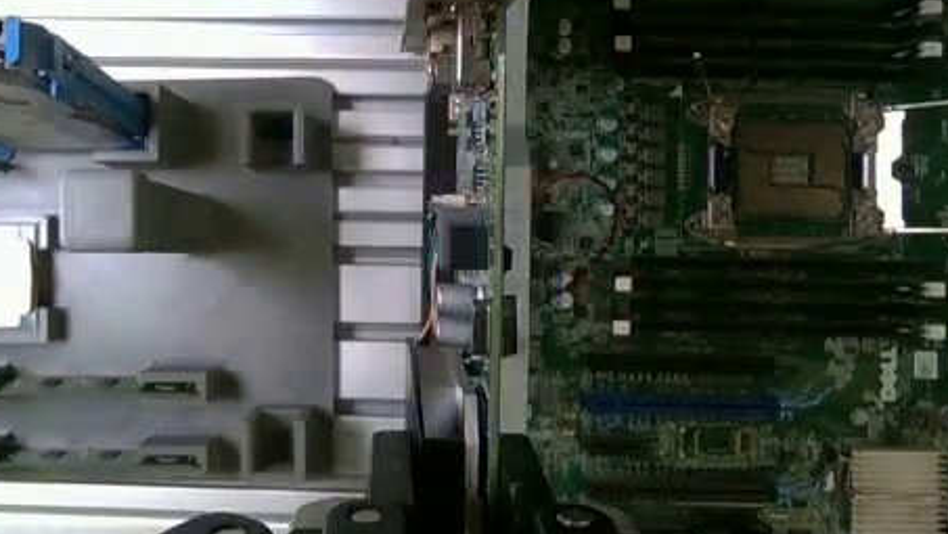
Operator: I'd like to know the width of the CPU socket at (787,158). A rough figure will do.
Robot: 3 in
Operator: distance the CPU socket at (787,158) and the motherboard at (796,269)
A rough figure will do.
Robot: 2 in
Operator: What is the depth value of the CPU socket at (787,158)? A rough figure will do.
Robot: 16 in
